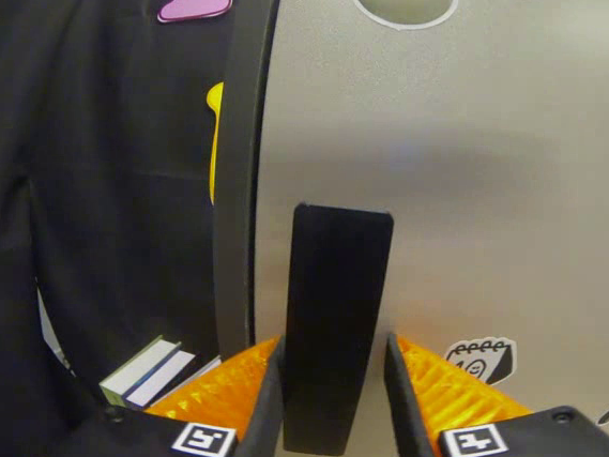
(1) Going by depth from the camera, is the surface at <582, 382> the nearer one relative to the cabinet door seen at <509, 157>? Return a boolean.
Solution: false
(2) Is the surface at <375, 226> out past 6 centimeters from the camera? Return a boolean.
Solution: true
(3) What is the depth value of the surface at <360, 29>? Report lengths in centimeters. A rough figure will do.
Solution: 11
(4) What's the range from the camera to the surface at <407, 199>? Report lengths in centimeters. A rough figure will do.
Solution: 12
(5) So how far is the surface at <582, 382> from the cabinet door seen at <509, 157>? Report lengths in centimeters. A rough figure will do.
Solution: 16
(6) Find the real distance, not the image one, between the surface at <352, 113> and the surface at <417, 88>. Report lengths in centimeters. A rough figure will do.
Solution: 3
